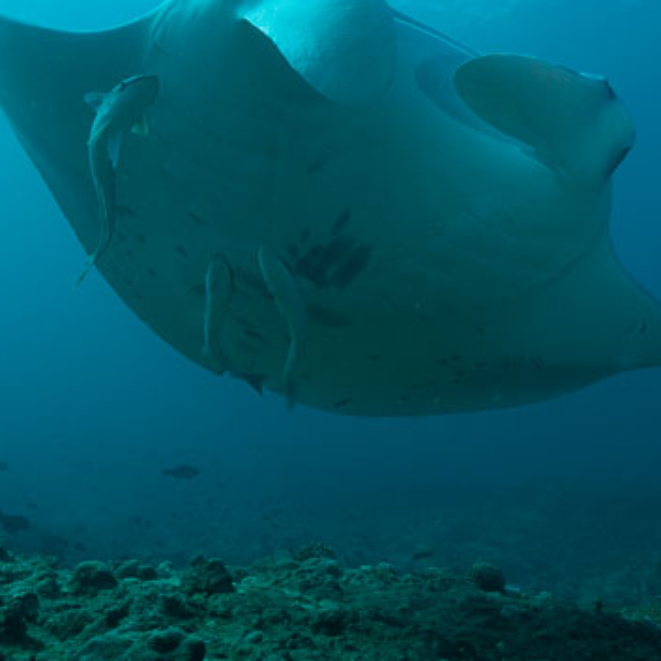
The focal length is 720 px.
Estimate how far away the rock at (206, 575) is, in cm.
369.9
